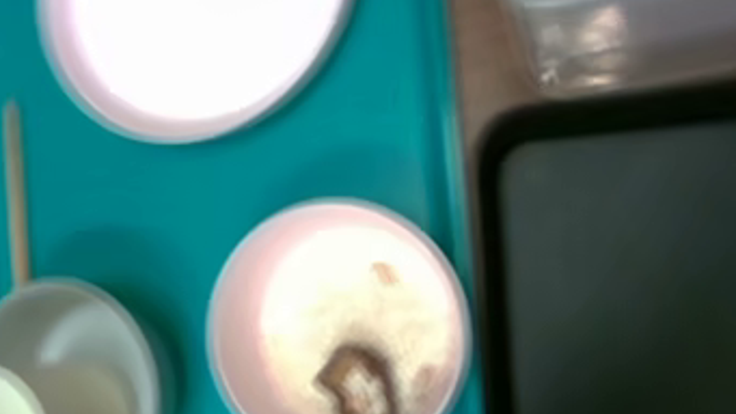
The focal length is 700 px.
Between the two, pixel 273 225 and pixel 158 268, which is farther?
pixel 158 268

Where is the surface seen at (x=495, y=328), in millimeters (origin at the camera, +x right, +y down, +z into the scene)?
(60, 58, 334)

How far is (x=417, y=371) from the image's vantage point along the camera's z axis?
0.327 metres

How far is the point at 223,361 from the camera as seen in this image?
332 millimetres

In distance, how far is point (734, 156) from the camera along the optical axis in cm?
32.5

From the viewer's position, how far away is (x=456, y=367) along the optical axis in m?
0.301

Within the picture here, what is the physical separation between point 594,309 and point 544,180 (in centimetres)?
6.5

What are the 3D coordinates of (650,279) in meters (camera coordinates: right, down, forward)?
(0.128, 0.034, 0.327)

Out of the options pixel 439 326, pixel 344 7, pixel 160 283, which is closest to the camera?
pixel 439 326

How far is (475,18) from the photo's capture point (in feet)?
1.183

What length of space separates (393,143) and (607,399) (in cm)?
16.1

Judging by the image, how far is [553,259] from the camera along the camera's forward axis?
0.339m

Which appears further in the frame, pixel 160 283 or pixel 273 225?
pixel 160 283

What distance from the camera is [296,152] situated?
37.5 cm

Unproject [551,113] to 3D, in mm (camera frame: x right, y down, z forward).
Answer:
(81, -41, 325)

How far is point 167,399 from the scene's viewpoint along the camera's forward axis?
14.02 inches

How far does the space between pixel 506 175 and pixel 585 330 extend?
8.3 centimetres

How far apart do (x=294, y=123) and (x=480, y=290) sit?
0.432 ft

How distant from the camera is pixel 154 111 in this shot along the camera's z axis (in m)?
0.385

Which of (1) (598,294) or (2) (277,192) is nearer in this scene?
(1) (598,294)

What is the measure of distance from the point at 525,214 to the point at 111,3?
0.260 m

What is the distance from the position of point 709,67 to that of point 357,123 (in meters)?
0.162

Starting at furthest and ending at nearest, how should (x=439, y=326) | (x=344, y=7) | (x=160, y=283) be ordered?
1. (x=160, y=283)
2. (x=344, y=7)
3. (x=439, y=326)
